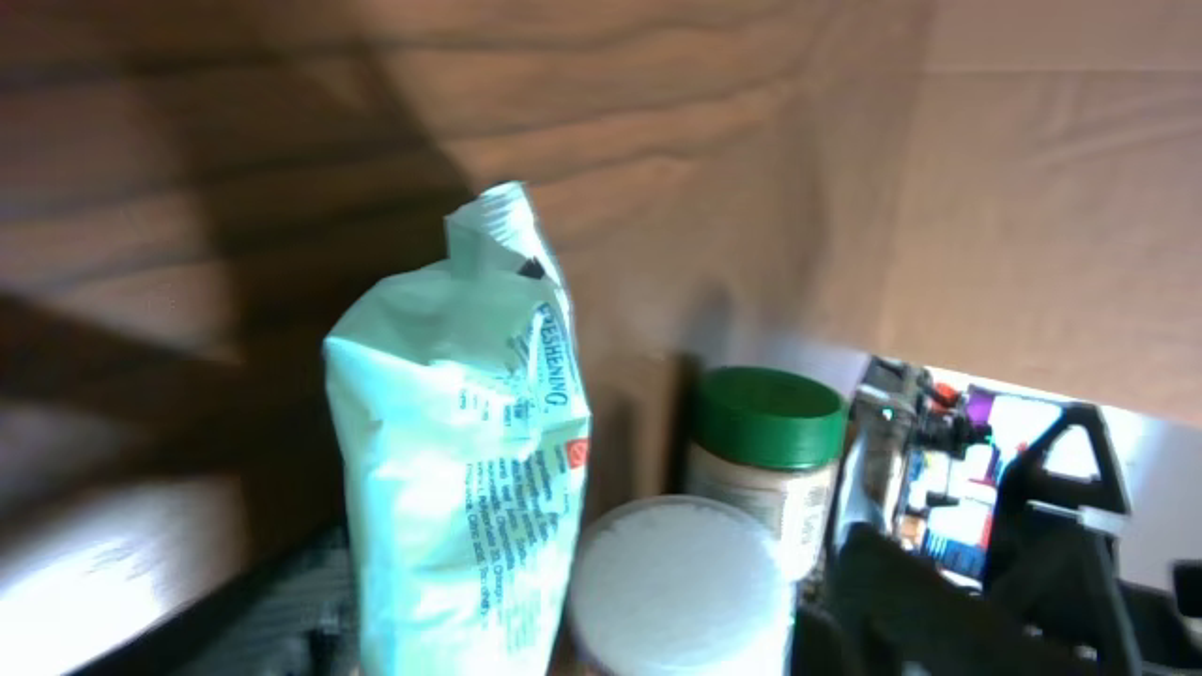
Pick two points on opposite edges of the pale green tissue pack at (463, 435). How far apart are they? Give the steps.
True size: about 3.8 cm
Opposite edges: (342, 451), (588, 420)
Apparent size = sqrt((588 - 342)^2 + (451 - 420)^2) = 248 px
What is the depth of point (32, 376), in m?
0.079
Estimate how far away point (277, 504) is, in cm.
11.4
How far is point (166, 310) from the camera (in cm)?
9.1
